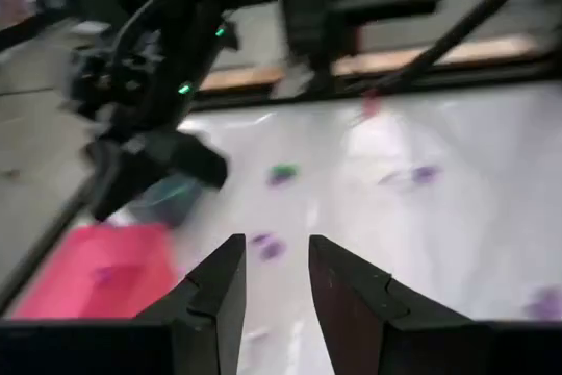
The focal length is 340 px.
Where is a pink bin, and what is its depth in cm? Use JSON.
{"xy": [106, 275], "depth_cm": 42.0}
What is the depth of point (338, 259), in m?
0.09
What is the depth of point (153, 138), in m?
0.24
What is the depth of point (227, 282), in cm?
7.2
